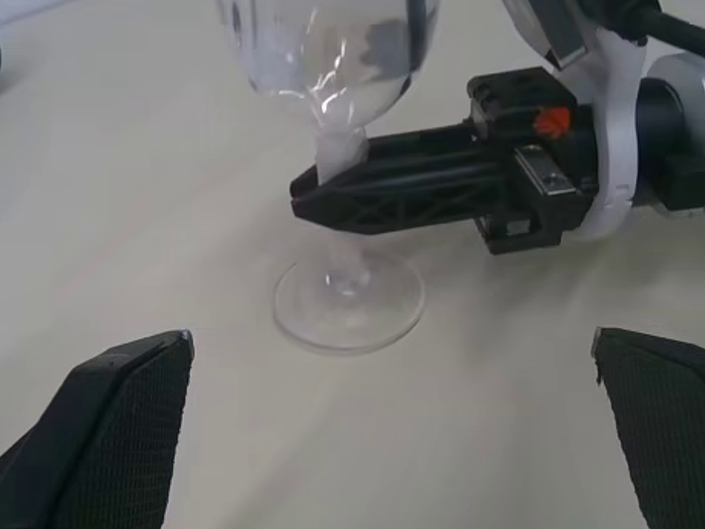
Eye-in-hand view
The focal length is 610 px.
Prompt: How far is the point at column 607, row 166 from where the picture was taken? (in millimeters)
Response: Maybe 206mm.

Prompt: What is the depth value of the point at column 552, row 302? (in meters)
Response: About 0.265m.

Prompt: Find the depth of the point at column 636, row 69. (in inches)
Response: Roughly 7.6in.

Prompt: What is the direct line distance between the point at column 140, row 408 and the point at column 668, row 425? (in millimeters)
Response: My estimate is 71mm.

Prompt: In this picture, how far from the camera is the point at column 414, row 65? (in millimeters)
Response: Its depth is about 187mm.

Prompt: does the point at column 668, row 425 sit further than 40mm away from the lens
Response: Yes

